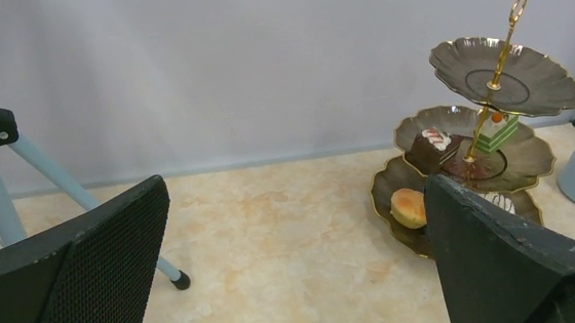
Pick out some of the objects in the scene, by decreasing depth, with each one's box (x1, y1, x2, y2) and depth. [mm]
1. round bread bun: [391, 188, 426, 229]; 632 mm
2. green cake slice: [477, 112, 520, 154]; 584 mm
3. chocolate cake: [407, 128, 464, 174]; 566 mm

